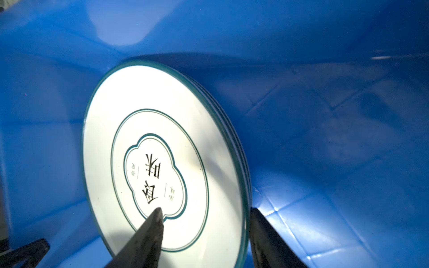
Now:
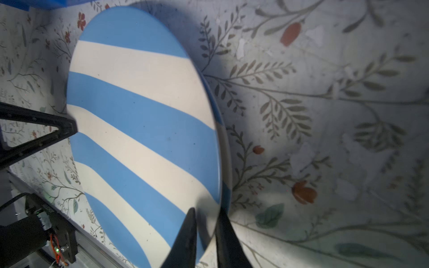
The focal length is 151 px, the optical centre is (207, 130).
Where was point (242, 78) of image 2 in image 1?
out of view
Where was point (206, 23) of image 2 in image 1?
out of view
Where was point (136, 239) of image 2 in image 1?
out of view
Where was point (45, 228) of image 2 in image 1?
out of view
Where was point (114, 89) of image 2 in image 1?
out of view
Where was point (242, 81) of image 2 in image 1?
out of view
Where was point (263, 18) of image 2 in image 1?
out of view
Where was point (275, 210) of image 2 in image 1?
out of view
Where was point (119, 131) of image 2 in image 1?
out of view
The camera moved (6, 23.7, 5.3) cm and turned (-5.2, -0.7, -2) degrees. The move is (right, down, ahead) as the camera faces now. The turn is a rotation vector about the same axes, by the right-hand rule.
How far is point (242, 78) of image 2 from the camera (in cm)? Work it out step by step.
In image 1: out of view, so can't triangulate
Estimated depth ≈ 9.1 cm
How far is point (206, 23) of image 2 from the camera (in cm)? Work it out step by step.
In image 1: out of view, so can't triangulate
Estimated depth ≈ 9.6 cm
